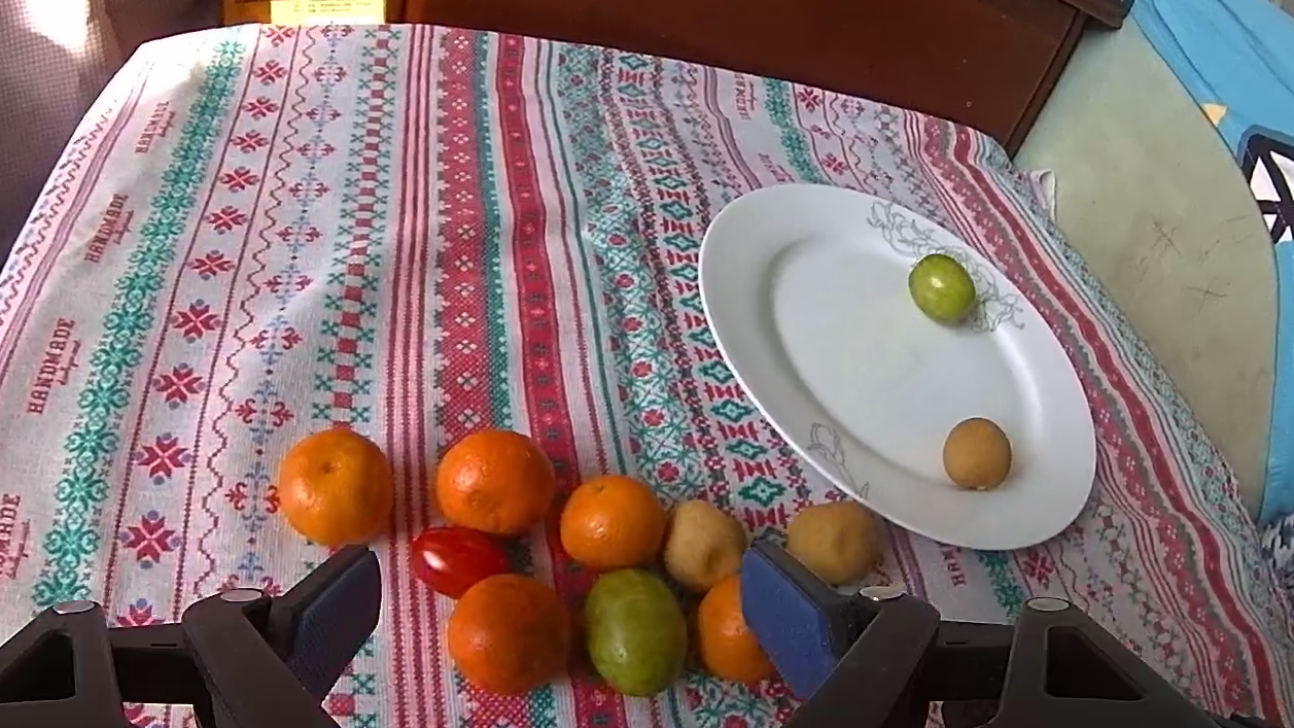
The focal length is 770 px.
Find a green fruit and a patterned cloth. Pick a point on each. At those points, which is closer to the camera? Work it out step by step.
Green fruit: at (632, 616), depth ~ 19.4 cm
Patterned cloth: at (415, 239), depth ~ 29.5 cm
Compare the depths: 19.4 < 29.5
Closer to the camera: green fruit
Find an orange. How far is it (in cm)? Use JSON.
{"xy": [335, 486], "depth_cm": 19.8}
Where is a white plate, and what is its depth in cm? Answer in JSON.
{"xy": [804, 272], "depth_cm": 33.4}
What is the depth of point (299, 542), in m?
0.211
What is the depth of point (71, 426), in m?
0.212
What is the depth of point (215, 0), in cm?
51.3
